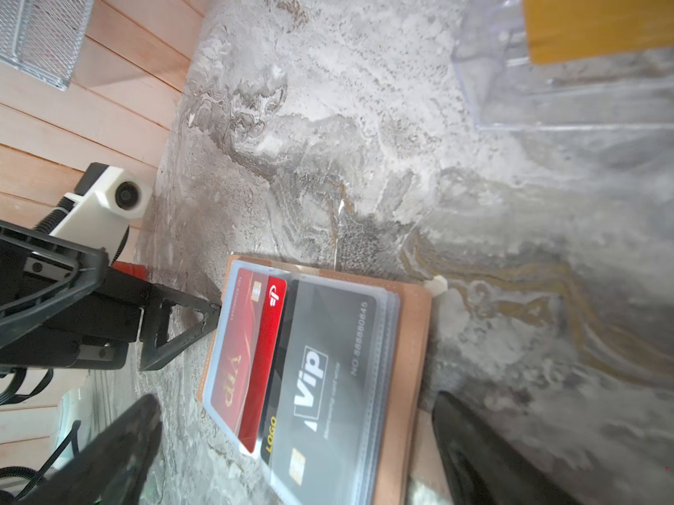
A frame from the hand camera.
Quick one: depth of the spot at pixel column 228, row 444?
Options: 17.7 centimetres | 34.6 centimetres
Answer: 17.7 centimetres
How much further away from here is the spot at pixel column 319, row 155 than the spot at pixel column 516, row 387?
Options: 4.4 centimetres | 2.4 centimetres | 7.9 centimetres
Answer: 7.9 centimetres
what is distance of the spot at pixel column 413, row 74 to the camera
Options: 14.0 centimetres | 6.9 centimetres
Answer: 14.0 centimetres
